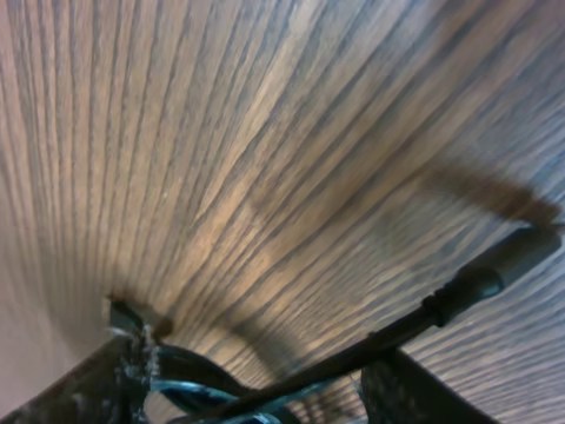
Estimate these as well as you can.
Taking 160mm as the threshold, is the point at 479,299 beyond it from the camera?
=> No
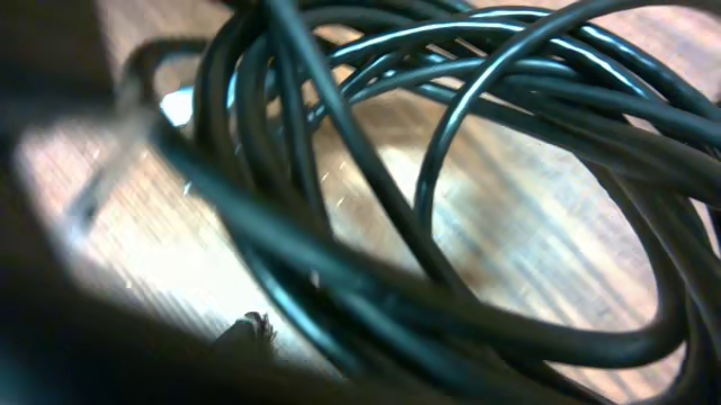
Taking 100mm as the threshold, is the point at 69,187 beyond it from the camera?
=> Yes
